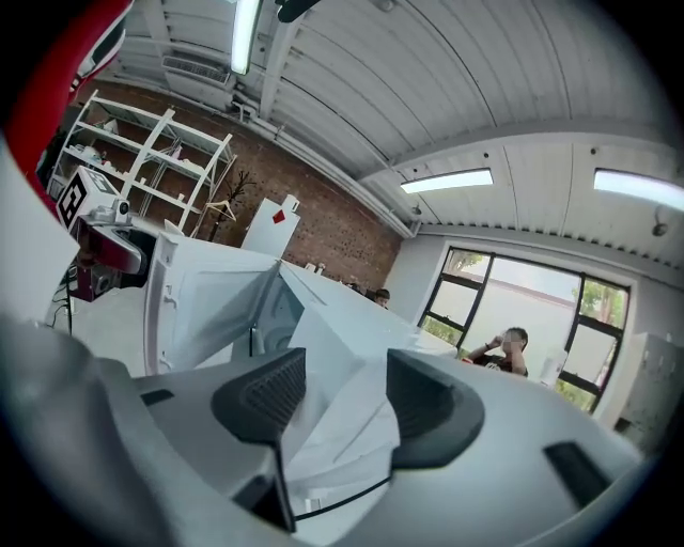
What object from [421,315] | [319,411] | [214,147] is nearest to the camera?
[319,411]

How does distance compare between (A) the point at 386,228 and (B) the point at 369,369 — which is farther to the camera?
(A) the point at 386,228

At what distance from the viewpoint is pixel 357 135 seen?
1.694m

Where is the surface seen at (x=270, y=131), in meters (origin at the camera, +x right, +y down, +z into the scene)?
(-1.038, -1.996, 1.756)

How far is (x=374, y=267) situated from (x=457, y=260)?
1.747 m

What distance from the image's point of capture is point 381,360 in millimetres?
123

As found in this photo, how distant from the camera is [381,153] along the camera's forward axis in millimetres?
1953

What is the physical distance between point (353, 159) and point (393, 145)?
80.6cm

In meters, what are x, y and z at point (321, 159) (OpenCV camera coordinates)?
(-0.332, -1.649, 2.084)

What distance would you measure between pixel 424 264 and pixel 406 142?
2.302 metres

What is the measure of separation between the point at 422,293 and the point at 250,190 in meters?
3.501

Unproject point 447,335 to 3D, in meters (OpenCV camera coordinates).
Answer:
(1.889, 1.177, 2.536)

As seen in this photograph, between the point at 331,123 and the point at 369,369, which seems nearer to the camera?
the point at 369,369

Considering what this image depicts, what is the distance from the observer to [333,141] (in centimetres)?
206.0

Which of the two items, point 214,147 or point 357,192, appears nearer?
point 214,147

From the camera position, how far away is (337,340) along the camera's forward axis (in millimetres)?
130

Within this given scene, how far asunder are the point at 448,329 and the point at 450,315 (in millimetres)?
260

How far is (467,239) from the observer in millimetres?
2585

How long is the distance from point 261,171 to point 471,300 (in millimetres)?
4107

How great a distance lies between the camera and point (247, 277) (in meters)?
0.403

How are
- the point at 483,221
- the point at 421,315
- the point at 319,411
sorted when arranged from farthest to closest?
the point at 421,315 → the point at 483,221 → the point at 319,411

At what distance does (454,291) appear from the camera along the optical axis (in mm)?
2712

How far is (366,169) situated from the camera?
2.444 m
